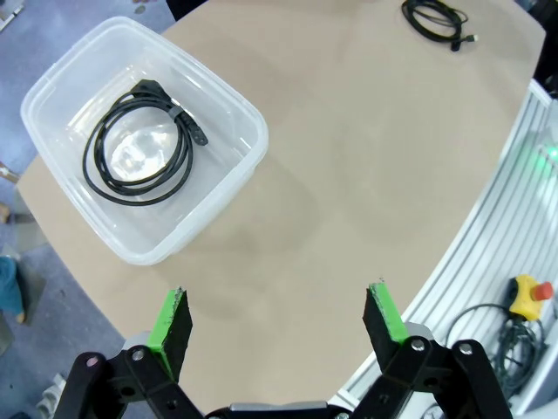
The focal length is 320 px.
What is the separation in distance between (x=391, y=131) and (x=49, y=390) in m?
1.679

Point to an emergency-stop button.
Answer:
(534, 294)

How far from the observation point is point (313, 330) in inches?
15.23

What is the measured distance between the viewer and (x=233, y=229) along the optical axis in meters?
0.412

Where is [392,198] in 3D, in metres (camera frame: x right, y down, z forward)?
(0.161, -0.023, 0.427)

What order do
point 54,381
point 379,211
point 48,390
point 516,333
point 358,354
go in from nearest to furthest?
point 358,354 < point 379,211 < point 516,333 < point 48,390 < point 54,381

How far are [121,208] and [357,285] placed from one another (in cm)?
33.9

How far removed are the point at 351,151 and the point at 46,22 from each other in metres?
2.636

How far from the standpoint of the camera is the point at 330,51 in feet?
1.568

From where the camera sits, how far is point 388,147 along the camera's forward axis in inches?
17.43

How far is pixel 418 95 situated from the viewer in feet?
1.528

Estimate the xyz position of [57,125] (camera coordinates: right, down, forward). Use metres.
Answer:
(-0.349, -0.142, 0.401)

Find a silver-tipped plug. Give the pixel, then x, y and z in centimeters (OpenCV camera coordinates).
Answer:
(469,37), at (38.6, -35.8, 48.4)

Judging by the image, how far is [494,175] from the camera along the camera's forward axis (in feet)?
1.962

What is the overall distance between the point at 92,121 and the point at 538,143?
101.0cm

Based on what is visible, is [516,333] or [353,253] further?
[516,333]

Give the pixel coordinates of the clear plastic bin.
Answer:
(231, 179)

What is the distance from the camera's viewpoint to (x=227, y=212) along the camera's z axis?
1.365ft

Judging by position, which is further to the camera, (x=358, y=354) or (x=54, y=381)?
(x=54, y=381)

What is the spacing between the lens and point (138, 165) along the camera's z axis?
16.61 inches
